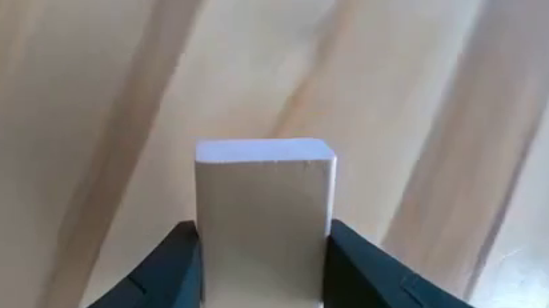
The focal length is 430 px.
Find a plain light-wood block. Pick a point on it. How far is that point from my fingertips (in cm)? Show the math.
Where the fingertips would meet: at (257, 239), depth ≈ 10.9 cm
Plain light-wood block: at (264, 179), depth ≈ 8.8 cm
Forward = object depth - fingertip depth = 8.8 - 10.9 = -2.1 cm
Right of the fingertips ≈ -0.1 cm
Down from the fingertips ≈ -1.6 cm
Total distance = √(forward² + right² + down²) = √((-2.1)² + (-0.1)² + (-1.6)²) = 2.6 cm
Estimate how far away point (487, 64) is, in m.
0.15
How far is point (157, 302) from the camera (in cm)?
6.7
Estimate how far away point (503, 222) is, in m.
0.16
